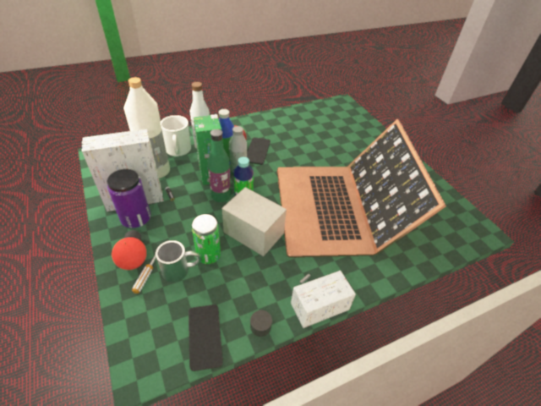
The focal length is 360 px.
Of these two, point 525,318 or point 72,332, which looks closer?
point 525,318

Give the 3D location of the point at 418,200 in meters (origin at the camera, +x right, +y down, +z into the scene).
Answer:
(0.373, -0.005, 0.905)

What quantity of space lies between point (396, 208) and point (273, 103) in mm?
2009

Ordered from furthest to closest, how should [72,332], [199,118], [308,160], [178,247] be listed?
[72,332]
[308,160]
[199,118]
[178,247]

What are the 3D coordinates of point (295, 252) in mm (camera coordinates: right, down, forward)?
(66, 131, 955)

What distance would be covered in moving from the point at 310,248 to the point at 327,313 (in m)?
0.197

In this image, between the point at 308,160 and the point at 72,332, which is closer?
the point at 308,160

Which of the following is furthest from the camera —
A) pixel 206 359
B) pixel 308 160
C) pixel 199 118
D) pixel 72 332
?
pixel 72 332

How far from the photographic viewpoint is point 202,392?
4.411 feet

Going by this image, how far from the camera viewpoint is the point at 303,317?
805 mm

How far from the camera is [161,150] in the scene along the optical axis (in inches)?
43.05

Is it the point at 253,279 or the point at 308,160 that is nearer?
the point at 253,279

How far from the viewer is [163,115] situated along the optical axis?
260.1cm

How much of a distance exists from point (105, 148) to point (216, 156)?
27.7 centimetres

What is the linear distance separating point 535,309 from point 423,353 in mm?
442

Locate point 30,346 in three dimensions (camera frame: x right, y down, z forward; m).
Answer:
(-0.952, 0.569, 1.431)

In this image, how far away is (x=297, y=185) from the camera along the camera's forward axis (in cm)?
113.5

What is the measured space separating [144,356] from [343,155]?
884 mm

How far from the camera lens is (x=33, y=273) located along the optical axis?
1.658 metres

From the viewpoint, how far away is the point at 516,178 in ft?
7.525

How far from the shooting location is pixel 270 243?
3.144 ft

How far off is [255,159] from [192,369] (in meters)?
0.694

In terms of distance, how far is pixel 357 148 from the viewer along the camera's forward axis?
130.4 centimetres
